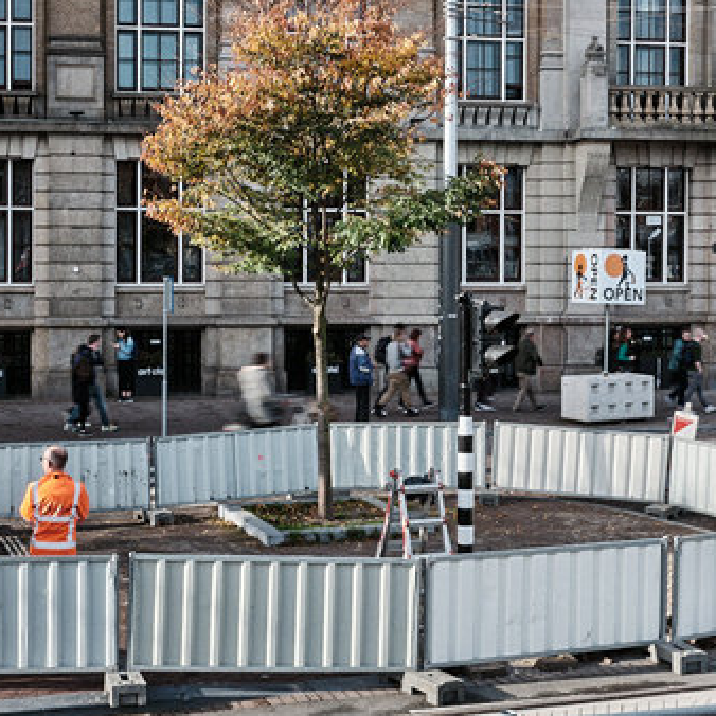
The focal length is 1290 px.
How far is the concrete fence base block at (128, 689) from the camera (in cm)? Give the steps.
Edges: (103, 689), (147, 689)
Physical span ≈ 31.7 cm
Span in pixels = 147 - 103 = 44 px
Distance from the camera = focal length × physical span / span in pixels = 1290 × 31.7 / 44 = 929.4 cm
